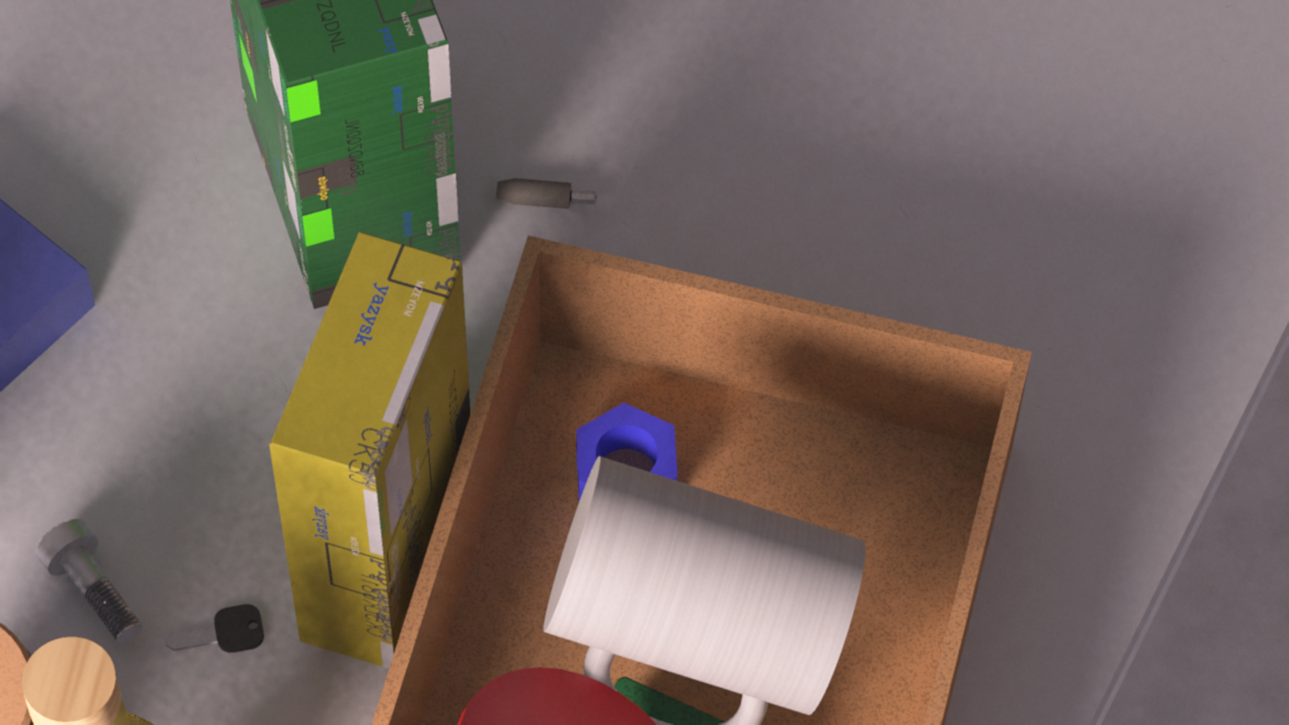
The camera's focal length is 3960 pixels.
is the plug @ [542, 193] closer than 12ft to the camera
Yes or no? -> Yes.
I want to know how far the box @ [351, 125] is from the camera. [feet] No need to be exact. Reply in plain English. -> Roughly 5ft.
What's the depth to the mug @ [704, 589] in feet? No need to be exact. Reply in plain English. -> The depth is 5ft.
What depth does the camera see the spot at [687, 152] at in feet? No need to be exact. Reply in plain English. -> 5ft.
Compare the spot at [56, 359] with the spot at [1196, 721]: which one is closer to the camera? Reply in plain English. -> Pretty sure it's the spot at [56, 359].
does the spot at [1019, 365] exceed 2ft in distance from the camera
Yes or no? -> Yes.
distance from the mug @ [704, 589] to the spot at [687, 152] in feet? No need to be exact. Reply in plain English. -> Close to 1ft.
